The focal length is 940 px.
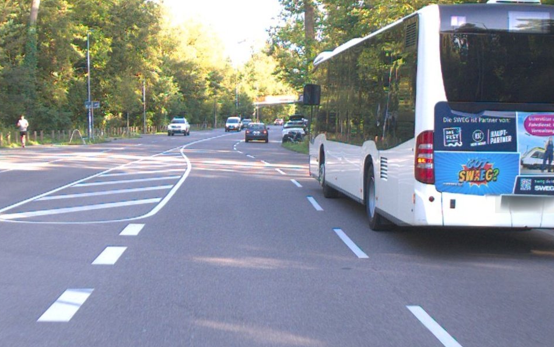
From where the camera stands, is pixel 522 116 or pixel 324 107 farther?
pixel 324 107

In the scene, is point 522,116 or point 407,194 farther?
point 407,194

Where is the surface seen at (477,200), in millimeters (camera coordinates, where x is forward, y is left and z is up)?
(10228, -2158, -268)

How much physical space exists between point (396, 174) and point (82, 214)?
6.42 metres

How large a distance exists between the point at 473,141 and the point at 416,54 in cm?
156

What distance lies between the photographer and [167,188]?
23.2 meters

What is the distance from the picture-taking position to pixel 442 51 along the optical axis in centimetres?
1019

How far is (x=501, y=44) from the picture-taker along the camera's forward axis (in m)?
10.2

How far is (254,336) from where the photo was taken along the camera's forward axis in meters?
7.14

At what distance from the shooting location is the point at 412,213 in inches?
451

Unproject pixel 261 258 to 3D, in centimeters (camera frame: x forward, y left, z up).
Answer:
(1139, 19, -97)

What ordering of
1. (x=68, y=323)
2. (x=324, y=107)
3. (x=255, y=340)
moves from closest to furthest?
1. (x=255, y=340)
2. (x=68, y=323)
3. (x=324, y=107)

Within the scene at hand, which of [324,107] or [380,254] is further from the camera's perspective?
[324,107]

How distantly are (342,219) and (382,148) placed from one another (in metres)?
3.04

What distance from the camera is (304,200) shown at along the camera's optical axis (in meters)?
20.1

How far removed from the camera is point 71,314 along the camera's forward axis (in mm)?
7860

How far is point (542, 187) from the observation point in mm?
10283

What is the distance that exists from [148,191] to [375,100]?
9.11 meters

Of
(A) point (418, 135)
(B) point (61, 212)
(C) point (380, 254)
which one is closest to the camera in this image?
(A) point (418, 135)

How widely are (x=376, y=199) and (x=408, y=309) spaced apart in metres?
5.69

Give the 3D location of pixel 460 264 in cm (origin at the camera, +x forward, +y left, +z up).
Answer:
(1110, -213, -101)

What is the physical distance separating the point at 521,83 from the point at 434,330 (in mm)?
3774

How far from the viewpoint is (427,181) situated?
420 inches
